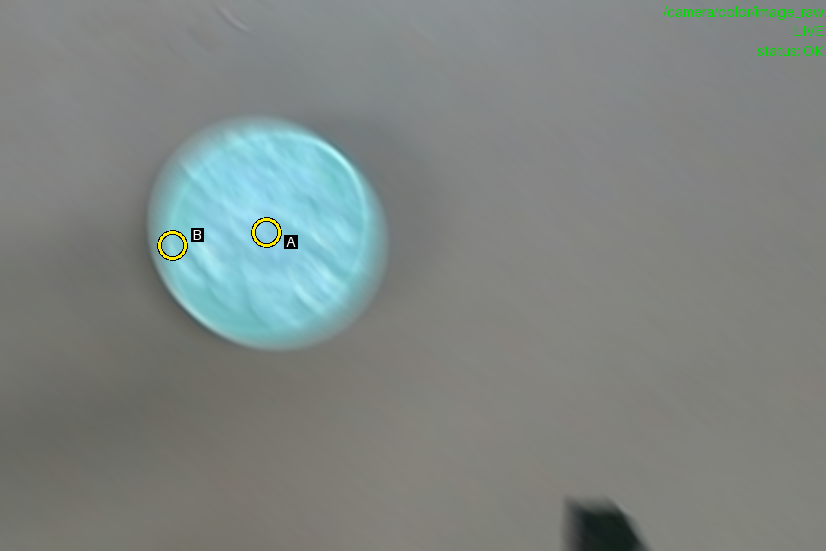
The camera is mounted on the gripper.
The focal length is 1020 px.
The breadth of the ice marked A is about 11 cm.
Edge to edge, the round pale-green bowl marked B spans 14 cm.
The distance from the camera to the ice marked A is 63 cm.
